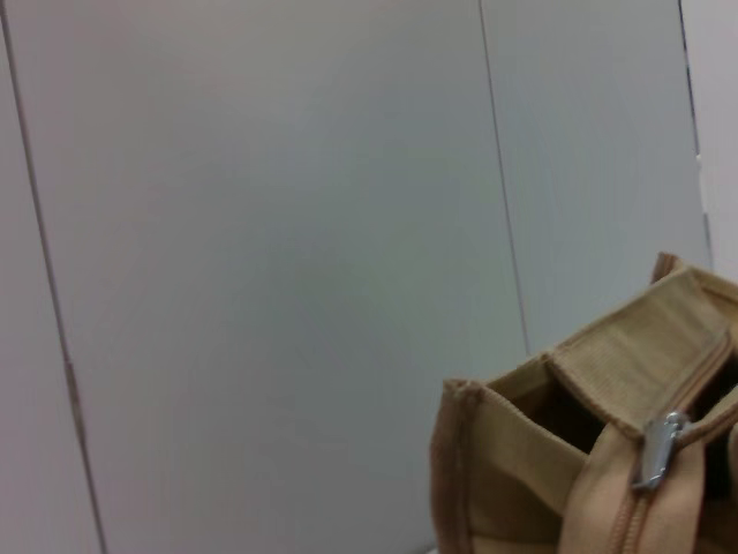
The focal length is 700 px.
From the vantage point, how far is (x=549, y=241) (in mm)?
690

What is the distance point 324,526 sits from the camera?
50.1cm

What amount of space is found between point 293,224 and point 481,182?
0.21 m

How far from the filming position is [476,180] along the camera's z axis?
62.2 centimetres

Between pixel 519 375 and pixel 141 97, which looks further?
pixel 141 97

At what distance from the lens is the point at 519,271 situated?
2.156ft

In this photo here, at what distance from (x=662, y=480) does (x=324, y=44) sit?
41.4cm

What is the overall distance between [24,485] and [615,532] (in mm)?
315

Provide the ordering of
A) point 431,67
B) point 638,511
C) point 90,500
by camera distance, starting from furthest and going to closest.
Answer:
1. point 431,67
2. point 90,500
3. point 638,511

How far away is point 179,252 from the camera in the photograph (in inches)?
17.27

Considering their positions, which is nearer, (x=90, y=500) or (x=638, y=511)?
(x=638, y=511)

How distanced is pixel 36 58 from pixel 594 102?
0.56 meters

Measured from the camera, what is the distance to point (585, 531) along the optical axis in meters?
0.19

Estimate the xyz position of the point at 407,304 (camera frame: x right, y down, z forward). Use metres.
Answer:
(0.037, 0.019, 0.561)

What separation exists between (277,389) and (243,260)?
0.09m

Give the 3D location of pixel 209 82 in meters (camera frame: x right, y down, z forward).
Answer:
(-0.098, -0.128, 0.456)

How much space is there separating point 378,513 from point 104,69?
362mm

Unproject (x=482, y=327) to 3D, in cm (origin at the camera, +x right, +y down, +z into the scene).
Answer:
(10.7, 4.2, 62.0)

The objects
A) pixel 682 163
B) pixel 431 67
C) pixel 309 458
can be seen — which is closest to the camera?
pixel 309 458

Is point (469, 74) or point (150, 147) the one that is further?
point (469, 74)

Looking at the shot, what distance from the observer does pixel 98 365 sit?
1.326ft

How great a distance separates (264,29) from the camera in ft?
1.59

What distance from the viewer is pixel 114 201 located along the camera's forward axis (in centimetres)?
41.4
